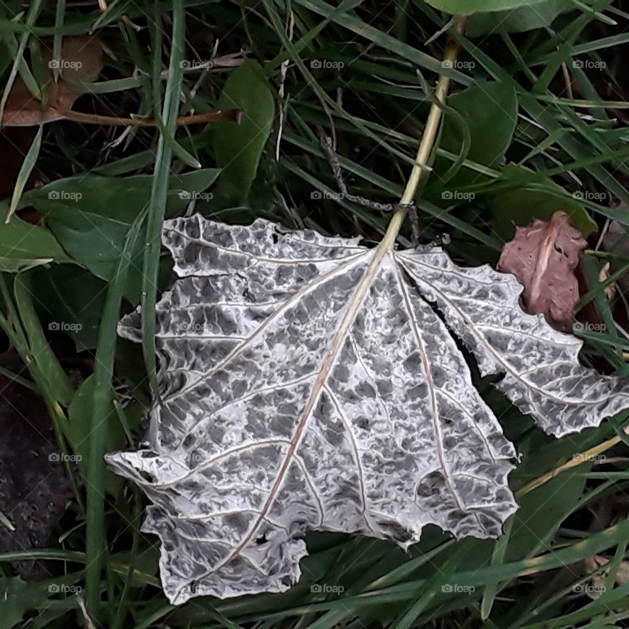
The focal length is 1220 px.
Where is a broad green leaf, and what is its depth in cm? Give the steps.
Position in the image: (108, 215)
Endpoints: (12, 221), (214, 180)
Size in pixels = √((214 - 12)² + (221 - 180)²) = 206 px
Actual size ≈ 4.1 cm
Depth = focal length · actual size / size in pixels = 1220 · 4.1 / 206 = 24.3 cm
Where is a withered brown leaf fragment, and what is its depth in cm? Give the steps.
Position in the image: (546, 268)
Endpoints: (540, 221), (555, 328)
Size in pixels = √((555 - 540)² + (328 - 221)²) = 108 px
Actual size ≈ 2.2 cm
Depth = focal length · actual size / size in pixels = 1220 · 2.2 / 108 = 24.9 cm
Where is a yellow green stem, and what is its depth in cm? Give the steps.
Position in the image: (426, 141)
Endpoints: (388, 249), (465, 17)
Size in pixels = √((465 - 388)² + (249 - 17)²) = 244 px
Actual size ≈ 4.9 cm
Depth = focal length · actual size / size in pixels = 1220 · 4.9 / 244 = 24.5 cm
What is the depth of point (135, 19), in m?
0.25
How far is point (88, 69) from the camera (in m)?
0.24
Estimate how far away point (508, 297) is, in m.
0.23
